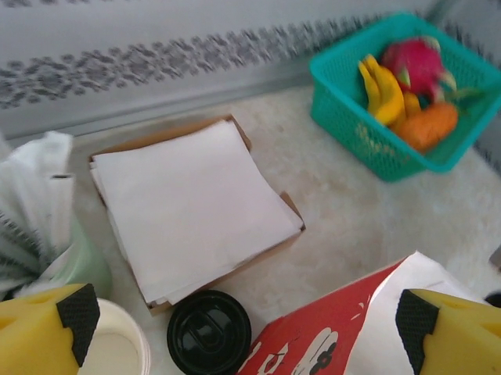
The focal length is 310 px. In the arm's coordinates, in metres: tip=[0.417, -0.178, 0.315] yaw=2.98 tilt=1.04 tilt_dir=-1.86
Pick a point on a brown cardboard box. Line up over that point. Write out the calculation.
Brown cardboard box: at (171, 133)
Spot straight below the gripper: (192, 360)
Gap right in the image ≈ -0.058 m
Gap up in the image ≈ 0.274 m
Image right, in the arm's axes = (cos(yaw), sin(yaw)) = (cos(2.98), sin(2.98)) = (-0.987, 0.161)
Image up, in the arm's axes = (-sin(yaw), cos(yaw)) = (-0.161, -0.987)
Move = gap right × image right + gap up × image up = -0.058 × (-0.987, 0.161) + 0.274 × (-0.161, -0.987) = (0.013, -0.280) m
Target = tip + move = (0.417, -0.178) + (0.013, -0.280) = (0.430, -0.458) m
Length of the move = √(0.013² + (-0.280)²) = 0.280 m
Lined up before the move (within 0.02 m)? 0.280 ≥ 0.02, so no
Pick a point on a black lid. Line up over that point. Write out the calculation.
Black lid: at (209, 324)
Spot straight below the gripper: (192, 360)
Gap right in the image ≈ 0.015 m
Gap up in the image ≈ 0.036 m
Image right, in the arm's axes = (cos(yaw), sin(yaw)) = (cos(2.98), sin(2.98)) = (-0.987, 0.161)
Image up, in the arm's axes = (-sin(yaw), cos(yaw)) = (-0.161, -0.987)
Move = gap right × image right + gap up × image up = 0.015 × (-0.987, 0.161) + 0.036 × (-0.161, -0.987) = (-0.021, -0.033) m
Target = tip + move = (0.417, -0.178) + (-0.021, -0.033) = (0.396, -0.211) m
Length of the move = √((-0.021)² + (-0.033)²) = 0.039 m
Lined up before the move (within 0.02 m)? 0.039 ≥ 0.02, so no
